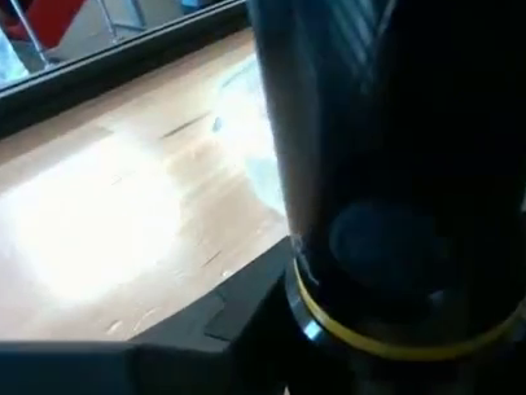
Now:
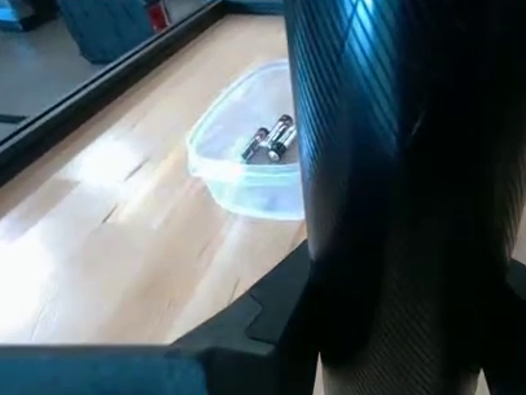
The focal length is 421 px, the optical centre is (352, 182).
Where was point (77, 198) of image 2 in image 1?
[94, 153]
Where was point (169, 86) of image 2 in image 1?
hidden
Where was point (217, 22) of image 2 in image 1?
out of view
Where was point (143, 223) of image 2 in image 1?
[147, 202]
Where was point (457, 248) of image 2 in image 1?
on the gripper
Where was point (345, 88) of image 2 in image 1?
moved
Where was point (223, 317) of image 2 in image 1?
on the gripper
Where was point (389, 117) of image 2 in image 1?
moved
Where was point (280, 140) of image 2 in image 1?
hidden
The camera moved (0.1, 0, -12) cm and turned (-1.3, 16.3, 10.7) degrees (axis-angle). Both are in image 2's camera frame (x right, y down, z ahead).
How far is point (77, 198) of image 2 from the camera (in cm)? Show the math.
Match in image 1: (94, 153)
Lens distortion: small
Without the rotation = (94, 153) rotated by (1.3, -16.3, -10.7) degrees = (-114, 209)
Parallax in x = -114 - 77 = -191 px
Pixels from centre = -114 - 352 = -466 px
Depth = (focal length × move right - pixels from centre × move ahead) / parallax = (421 × 0.1 - (-466) × (-12)) / (-191) = (42.1 - 5592) / (-191) = -5549.9 / (-191) = 29.1 cm
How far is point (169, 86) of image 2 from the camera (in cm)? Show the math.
Match in image 1: hidden, so can't triangulate
Depth ≈ 42.8 cm
